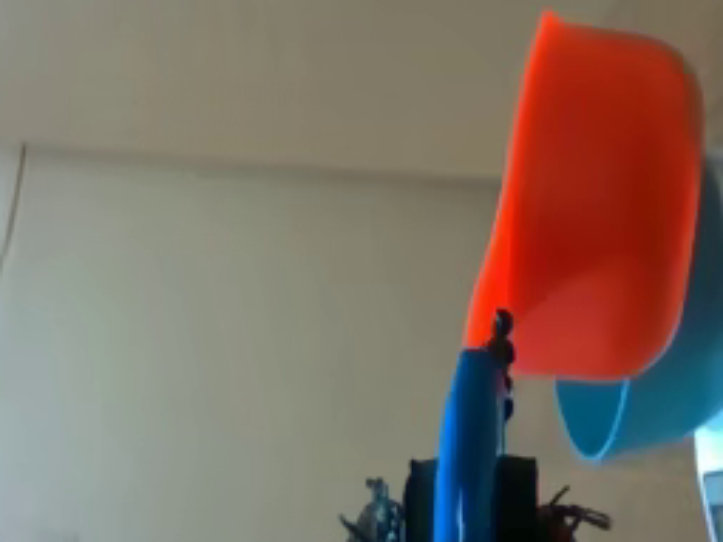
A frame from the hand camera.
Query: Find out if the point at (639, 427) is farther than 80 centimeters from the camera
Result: no
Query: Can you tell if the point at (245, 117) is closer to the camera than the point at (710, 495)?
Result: no
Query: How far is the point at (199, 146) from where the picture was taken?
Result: 116.6 centimeters
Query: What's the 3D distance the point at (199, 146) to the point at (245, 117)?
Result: 13.6 centimeters
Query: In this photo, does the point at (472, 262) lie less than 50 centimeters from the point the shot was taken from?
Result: no
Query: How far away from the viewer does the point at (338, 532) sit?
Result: 119.5 centimeters
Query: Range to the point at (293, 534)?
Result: 119.3 centimeters
